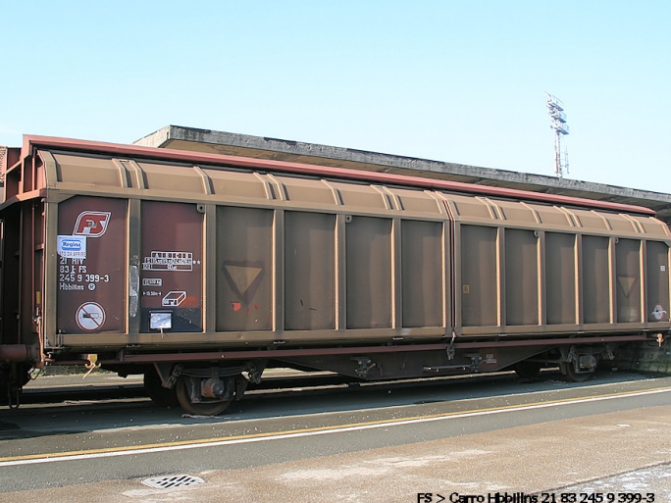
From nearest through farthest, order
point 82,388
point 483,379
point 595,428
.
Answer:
point 595,428 < point 82,388 < point 483,379

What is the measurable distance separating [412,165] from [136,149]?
10065mm

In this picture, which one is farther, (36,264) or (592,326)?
(592,326)

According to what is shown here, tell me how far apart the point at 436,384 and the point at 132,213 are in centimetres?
678

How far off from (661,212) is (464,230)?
1673 cm

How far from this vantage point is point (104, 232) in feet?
27.8

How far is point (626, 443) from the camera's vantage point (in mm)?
7369

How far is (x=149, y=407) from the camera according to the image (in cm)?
1005

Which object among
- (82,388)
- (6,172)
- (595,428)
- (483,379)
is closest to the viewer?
(595,428)

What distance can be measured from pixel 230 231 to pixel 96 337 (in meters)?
2.17

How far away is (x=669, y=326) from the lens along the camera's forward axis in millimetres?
14560

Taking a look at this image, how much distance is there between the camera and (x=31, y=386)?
1316 centimetres

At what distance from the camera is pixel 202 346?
9.01 m

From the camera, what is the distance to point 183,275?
8953 mm

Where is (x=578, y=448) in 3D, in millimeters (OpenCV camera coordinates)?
(2454, 1994, 7123)

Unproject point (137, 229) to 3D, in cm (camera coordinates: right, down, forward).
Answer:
(-244, -27, 863)

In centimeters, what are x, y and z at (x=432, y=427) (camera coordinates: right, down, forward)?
(117, 214, 853)

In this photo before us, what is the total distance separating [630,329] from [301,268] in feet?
24.5

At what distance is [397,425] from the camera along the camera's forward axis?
340 inches

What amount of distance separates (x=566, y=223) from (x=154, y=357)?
26.3 ft

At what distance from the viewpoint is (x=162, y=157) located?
926 cm

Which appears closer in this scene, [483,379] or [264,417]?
[264,417]

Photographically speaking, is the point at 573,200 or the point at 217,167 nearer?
the point at 217,167
